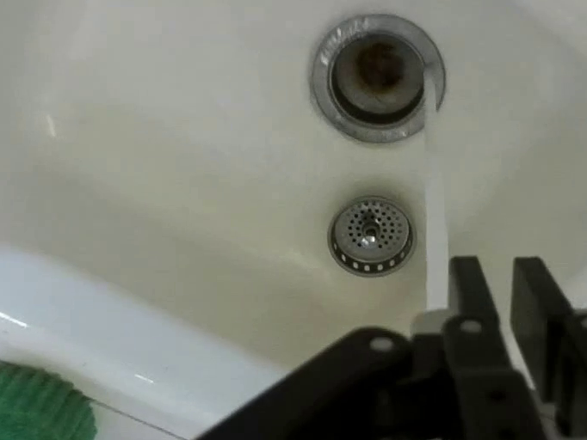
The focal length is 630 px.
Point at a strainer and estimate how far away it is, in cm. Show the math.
Pixel: (371, 229)
Opposite edges: (329, 232), (414, 240)
Size in the image = sqrt((414 - 329)**2 + (240 - 232)**2) = 85 px
True size ~ 8.3 cm
Distance from the camera = focal length * true size / size in the image = 630 * 8.3 / 85 = 61.5 cm
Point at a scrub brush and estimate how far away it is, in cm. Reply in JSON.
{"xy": [16, 427], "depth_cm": 44.0}
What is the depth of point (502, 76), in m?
0.541
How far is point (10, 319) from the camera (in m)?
0.458
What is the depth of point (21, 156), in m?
0.551
